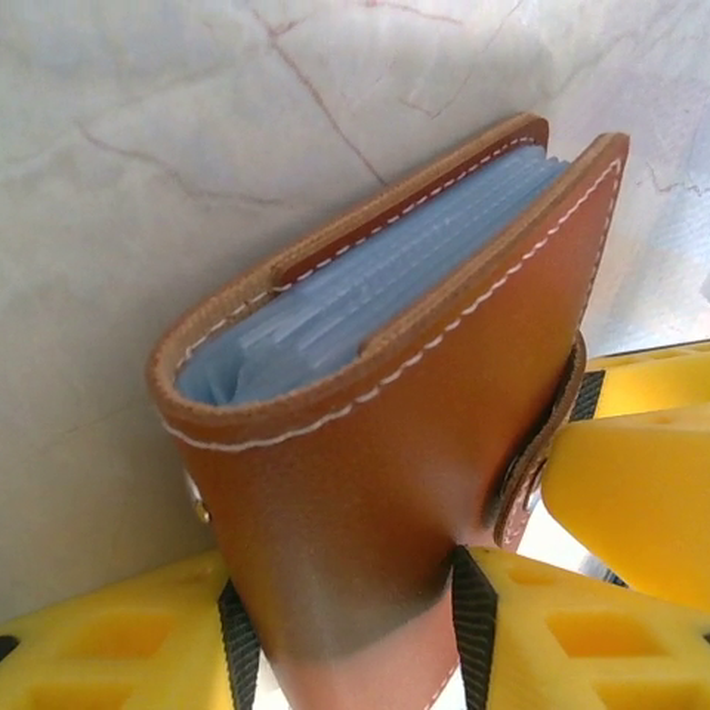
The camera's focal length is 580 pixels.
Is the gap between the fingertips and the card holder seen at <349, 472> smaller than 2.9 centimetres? no
